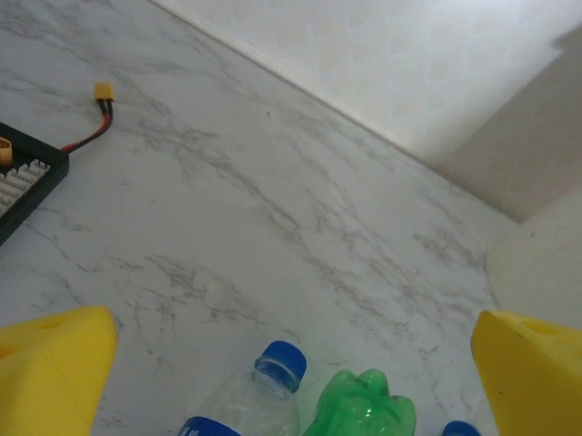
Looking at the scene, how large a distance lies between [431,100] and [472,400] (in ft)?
1.224

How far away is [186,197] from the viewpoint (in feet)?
0.991

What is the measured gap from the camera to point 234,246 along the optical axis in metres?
0.298

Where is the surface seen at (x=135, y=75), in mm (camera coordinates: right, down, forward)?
(-154, -141, 354)

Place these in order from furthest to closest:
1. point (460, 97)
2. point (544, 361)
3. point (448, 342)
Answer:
1. point (460, 97)
2. point (448, 342)
3. point (544, 361)

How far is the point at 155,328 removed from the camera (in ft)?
0.759

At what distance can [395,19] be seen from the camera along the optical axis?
424 mm

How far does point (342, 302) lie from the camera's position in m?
0.322

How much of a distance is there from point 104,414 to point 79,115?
0.230 metres

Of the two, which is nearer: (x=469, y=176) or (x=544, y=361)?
(x=544, y=361)

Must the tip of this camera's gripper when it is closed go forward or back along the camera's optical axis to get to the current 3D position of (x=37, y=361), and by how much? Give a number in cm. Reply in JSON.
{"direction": "back", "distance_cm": 2.7}

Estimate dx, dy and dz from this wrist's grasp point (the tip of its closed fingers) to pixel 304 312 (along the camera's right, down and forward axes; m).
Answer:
(0.011, 0.050, 0.201)

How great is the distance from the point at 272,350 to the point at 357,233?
192mm

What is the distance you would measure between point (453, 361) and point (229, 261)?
0.244 m

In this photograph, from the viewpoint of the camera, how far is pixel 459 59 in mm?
447

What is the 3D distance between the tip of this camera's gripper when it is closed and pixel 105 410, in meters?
0.163

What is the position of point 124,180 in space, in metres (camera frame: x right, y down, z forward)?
(-0.132, -0.029, 0.282)

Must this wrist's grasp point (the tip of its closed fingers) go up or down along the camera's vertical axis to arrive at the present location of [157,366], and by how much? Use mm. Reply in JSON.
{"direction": "down", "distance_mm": 64}

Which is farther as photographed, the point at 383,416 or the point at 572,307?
the point at 572,307

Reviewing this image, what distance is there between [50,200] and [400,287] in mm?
321

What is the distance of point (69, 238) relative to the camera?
0.774ft

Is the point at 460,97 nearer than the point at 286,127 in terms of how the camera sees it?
No

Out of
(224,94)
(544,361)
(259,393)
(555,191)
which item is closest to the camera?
(544,361)

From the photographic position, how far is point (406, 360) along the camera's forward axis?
0.321 meters

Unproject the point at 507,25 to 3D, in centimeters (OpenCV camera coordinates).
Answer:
(25.5, -22.3, 41.2)

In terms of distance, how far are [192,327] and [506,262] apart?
40.4cm

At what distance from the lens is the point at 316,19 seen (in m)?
0.437
